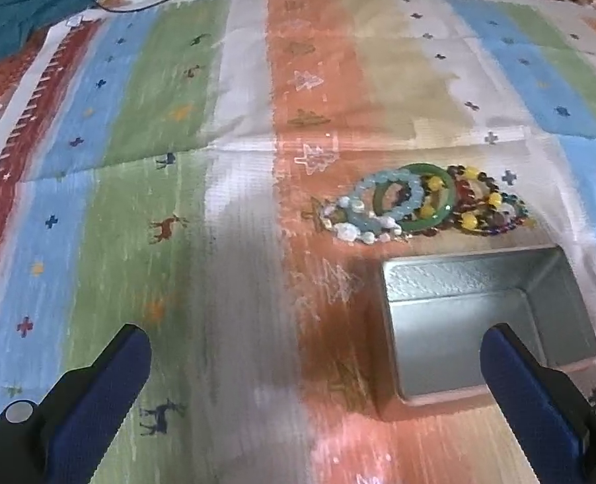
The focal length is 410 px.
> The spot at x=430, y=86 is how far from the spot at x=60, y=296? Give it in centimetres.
45.8
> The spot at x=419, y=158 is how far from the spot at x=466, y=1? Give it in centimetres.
44.9
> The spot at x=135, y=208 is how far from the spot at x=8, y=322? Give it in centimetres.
16.3
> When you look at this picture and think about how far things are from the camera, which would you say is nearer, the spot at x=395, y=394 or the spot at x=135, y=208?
spot at x=395, y=394
